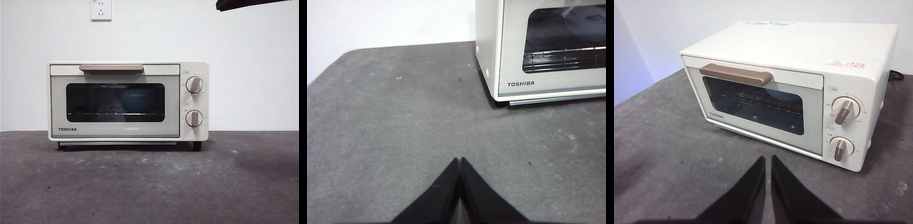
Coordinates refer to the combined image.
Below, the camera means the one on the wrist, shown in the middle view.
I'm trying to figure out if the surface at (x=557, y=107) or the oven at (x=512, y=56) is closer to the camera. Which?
The oven at (x=512, y=56).
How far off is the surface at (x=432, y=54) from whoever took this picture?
62.7 cm.
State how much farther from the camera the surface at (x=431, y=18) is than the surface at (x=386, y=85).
19.1 cm.
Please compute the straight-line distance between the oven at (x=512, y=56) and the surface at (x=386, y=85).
29.1 cm.
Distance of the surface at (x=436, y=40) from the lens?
70.5 cm.
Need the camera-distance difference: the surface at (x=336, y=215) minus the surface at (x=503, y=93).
-11.4 cm.
